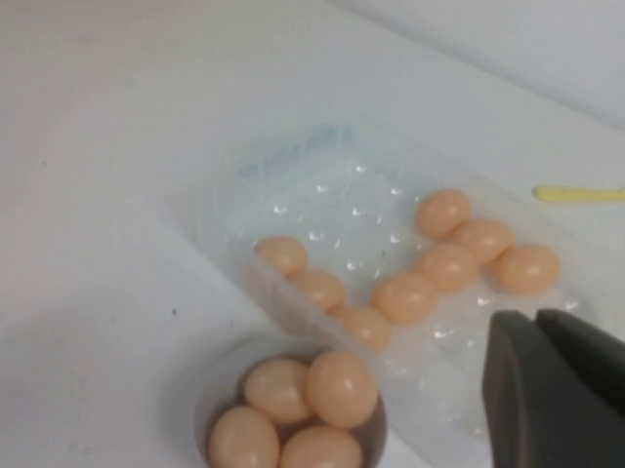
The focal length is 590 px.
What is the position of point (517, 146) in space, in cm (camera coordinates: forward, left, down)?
(66.6, -23.8, -10.6)

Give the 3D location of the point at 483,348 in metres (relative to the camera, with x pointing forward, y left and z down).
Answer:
(0.451, -0.136, 0.082)

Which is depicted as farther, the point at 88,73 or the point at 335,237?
the point at 88,73

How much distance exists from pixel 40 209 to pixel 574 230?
0.506 m

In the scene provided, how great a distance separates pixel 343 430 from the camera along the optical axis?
37.3 centimetres

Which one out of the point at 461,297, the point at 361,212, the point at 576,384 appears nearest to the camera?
the point at 576,384

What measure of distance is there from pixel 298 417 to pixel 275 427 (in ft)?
0.051

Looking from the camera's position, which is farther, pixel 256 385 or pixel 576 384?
pixel 256 385

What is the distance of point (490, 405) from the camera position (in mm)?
116

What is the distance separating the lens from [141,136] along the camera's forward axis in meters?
0.653

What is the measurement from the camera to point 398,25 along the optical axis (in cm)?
84.5

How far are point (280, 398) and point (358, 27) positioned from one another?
25.88 inches

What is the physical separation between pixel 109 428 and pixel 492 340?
0.351m

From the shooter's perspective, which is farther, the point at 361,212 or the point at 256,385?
the point at 361,212

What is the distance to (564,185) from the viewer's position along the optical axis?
618mm

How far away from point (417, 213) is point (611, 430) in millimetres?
487

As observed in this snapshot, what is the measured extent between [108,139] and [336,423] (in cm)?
42.8

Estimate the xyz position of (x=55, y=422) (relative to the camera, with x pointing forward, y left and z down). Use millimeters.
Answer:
(405, 169, 124)

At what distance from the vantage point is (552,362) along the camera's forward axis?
0.296 ft

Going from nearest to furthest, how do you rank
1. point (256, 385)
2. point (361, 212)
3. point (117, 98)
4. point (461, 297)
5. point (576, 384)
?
point (576, 384) < point (256, 385) < point (461, 297) < point (361, 212) < point (117, 98)

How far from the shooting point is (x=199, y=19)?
0.879m

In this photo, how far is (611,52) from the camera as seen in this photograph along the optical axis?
2.138 ft

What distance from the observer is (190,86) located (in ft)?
2.420
